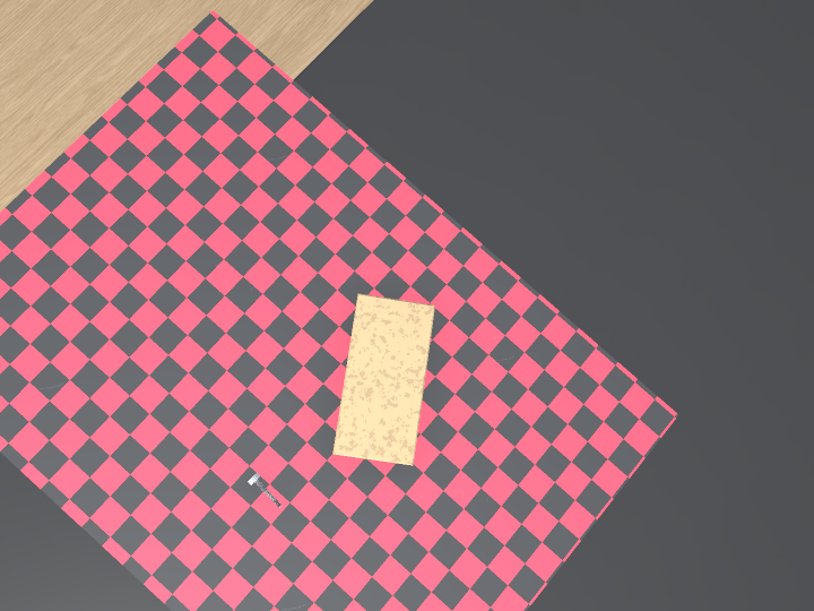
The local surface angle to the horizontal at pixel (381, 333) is 0°.
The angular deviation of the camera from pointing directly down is 10°.
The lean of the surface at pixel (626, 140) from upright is 90°.
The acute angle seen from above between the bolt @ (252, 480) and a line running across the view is 45°.
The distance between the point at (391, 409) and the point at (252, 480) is 3 inches.
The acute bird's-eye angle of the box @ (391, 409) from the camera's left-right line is 82°.
